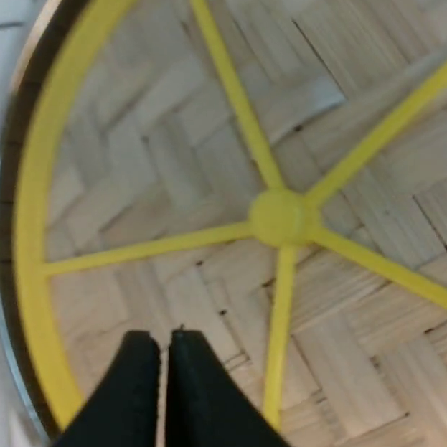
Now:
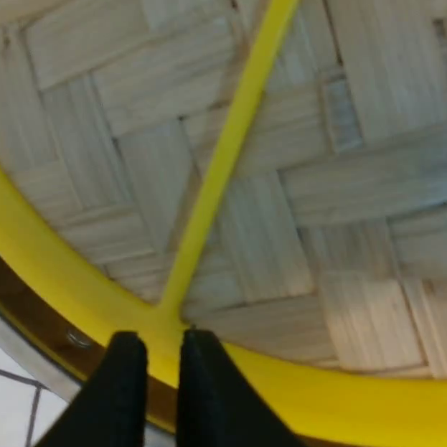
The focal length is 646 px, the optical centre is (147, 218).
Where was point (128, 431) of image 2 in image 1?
on the gripper
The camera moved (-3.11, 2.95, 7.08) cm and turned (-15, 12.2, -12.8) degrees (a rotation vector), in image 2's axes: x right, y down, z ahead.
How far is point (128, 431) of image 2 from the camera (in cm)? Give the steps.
Same point in image 1: it moves with the camera, so can't triangulate
Depth ≈ 8.2 cm
